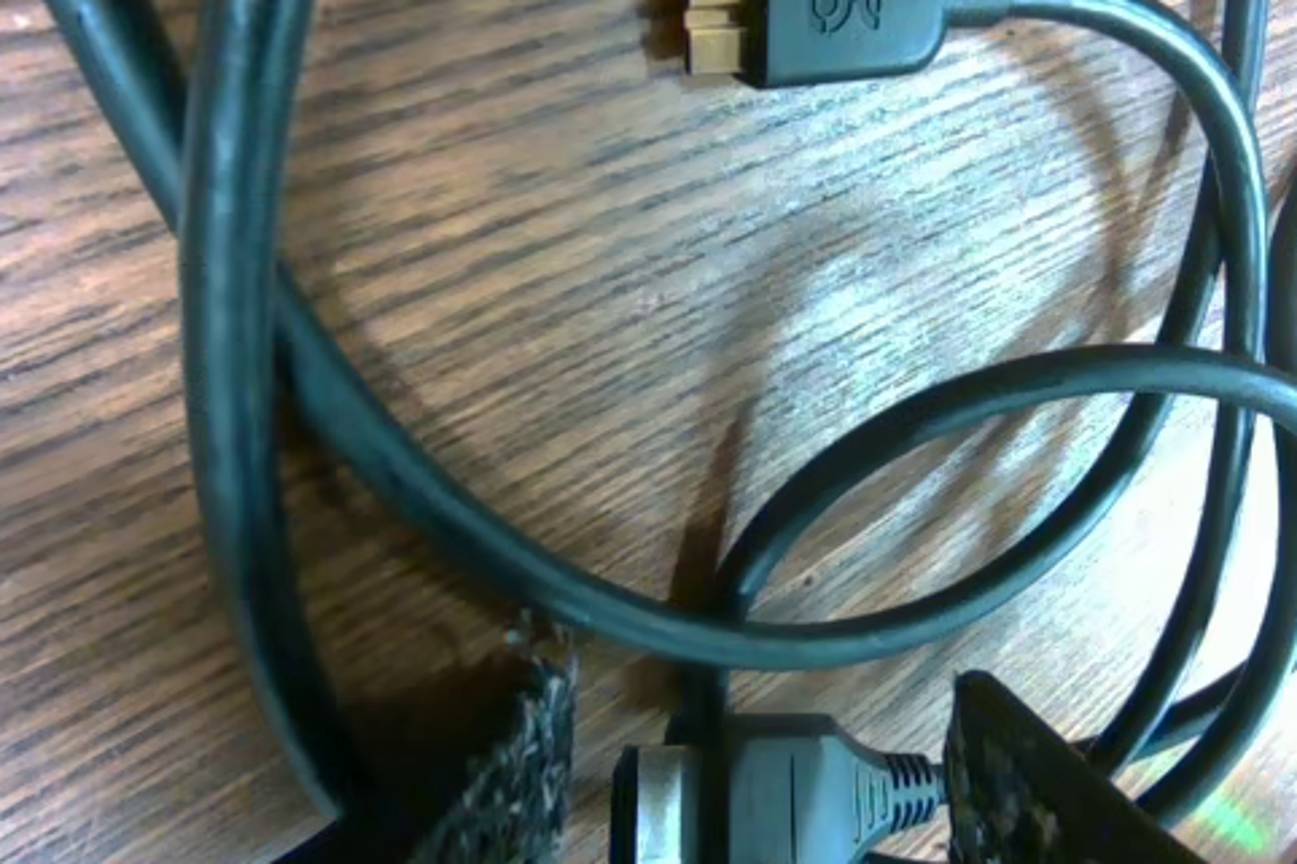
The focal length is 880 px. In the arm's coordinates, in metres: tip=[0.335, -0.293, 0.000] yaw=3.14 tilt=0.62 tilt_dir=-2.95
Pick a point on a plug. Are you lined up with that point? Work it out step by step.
Plug: at (754, 800)
Where the gripper would land if it went straight down: (759, 707)
Error right in the image ≈ -0.004 m
Error up in the image ≈ -0.008 m
Image right, in the arm's axes = (cos(yaw), sin(yaw)) = (cos(3.14), sin(3.14)) = (-1.000, 0.002)
Image up, in the arm's axes = (-sin(yaw), cos(yaw)) = (-0.002, -1.000)
Move = error right · image right + error up · image up = -0.004 · (-1.000, 0.002) + (-0.008) · (-0.002, -1.000) = (0.004, 0.008) m
Target = tip + move = (0.335, -0.293) + (0.004, 0.008) = (0.339, -0.285) m
Length of the move = √(0.004² + 0.008²) = 0.009 m
Lined up (within 0.02 m)? 0.009 < 0.02, so yes
